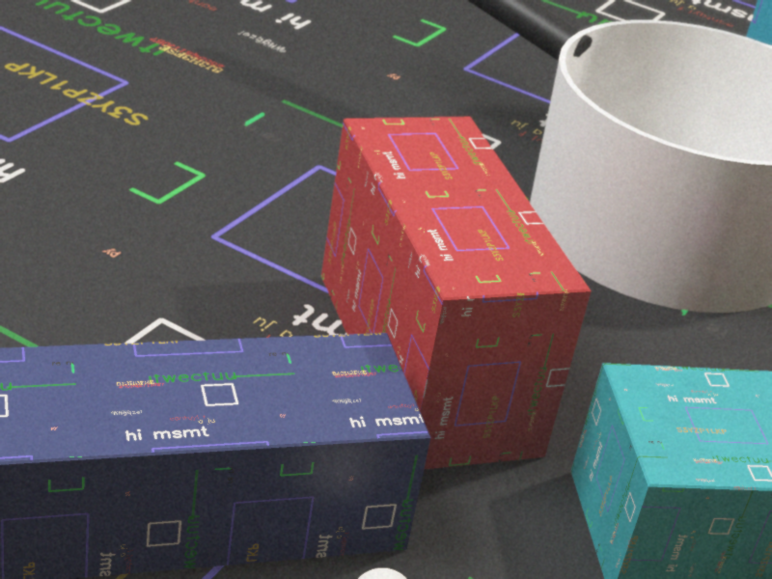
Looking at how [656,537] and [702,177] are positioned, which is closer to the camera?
[656,537]

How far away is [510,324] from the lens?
1.928 ft

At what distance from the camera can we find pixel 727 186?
0.715 metres

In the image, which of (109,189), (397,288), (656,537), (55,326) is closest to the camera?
(656,537)

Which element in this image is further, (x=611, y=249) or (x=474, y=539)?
(x=611, y=249)

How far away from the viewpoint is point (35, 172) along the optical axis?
78.1 cm

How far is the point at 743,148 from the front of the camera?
0.867m

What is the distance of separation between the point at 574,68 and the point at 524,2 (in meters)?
0.049

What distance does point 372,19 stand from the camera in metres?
1.017

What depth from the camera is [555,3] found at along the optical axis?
1.092 meters

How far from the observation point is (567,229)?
775mm

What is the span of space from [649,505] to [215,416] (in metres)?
0.172

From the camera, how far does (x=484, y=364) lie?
597 millimetres

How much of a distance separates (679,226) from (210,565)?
1.042ft

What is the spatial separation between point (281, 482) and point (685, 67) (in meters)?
0.442

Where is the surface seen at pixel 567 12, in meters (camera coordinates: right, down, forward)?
(0.141, -0.214, 1.082)

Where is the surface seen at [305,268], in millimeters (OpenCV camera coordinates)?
(-43, -11, 742)
